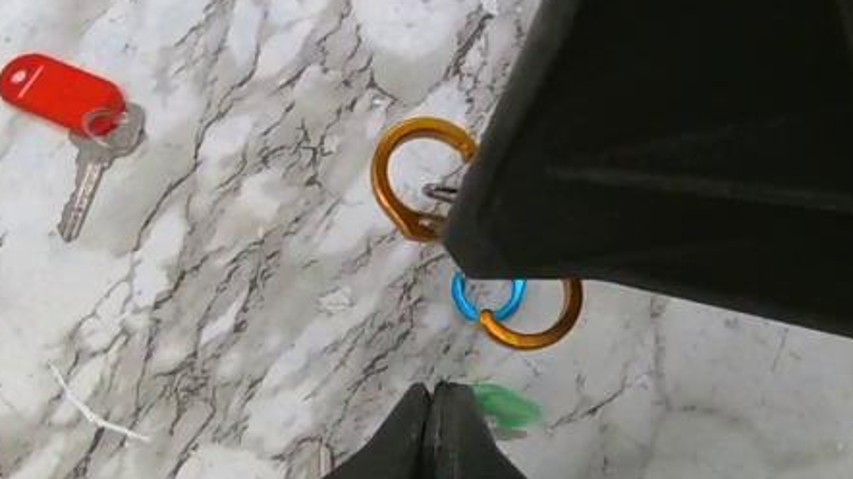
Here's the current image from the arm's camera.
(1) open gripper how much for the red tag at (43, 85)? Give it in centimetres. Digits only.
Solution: 2.2
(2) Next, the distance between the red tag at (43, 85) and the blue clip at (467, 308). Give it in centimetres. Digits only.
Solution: 17.1
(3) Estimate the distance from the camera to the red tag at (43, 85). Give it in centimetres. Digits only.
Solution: 26.4
